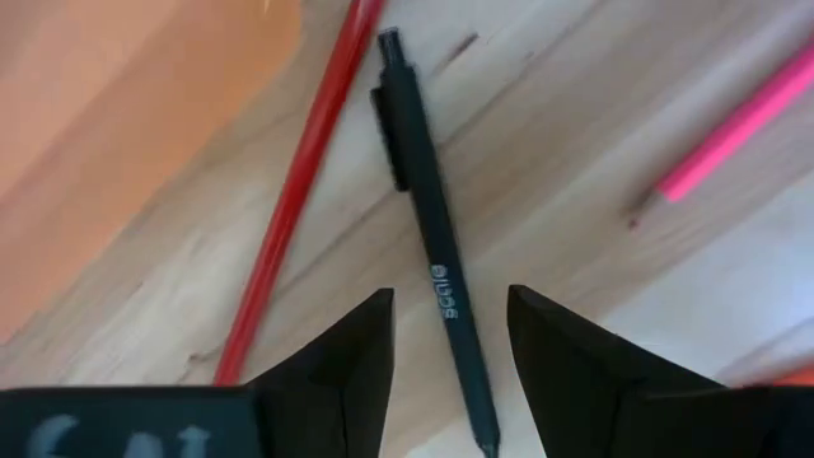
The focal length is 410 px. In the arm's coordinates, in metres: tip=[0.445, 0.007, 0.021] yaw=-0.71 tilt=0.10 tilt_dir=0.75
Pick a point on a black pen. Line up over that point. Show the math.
Black pen: pixel (436, 242)
Spot straight below the gripper: (443, 280)
Offset right in the image ≈ -0.003 m
Offset up in the image ≈ 0.012 m
Image right, in the arm's axes = (cos(yaw), sin(yaw)) = (cos(-0.71), sin(-0.71)) = (0.758, -0.652)
Image up, in the arm's axes = (-sin(yaw), cos(yaw)) = (0.652, 0.758)
Move = offset right * image right + offset up * image up = -0.003 * (0.758, -0.652) + 0.012 * (0.652, 0.758) = (0.006, 0.011) m
Goal = tip + move = (0.445, 0.007) + (0.006, 0.011) = (0.451, 0.018) m
Length of the move = sqrt(0.006^2 + 0.011^2) = 0.013 m
Lined up before moving (within 0.02 m)? 0.013 < 0.02, so yes
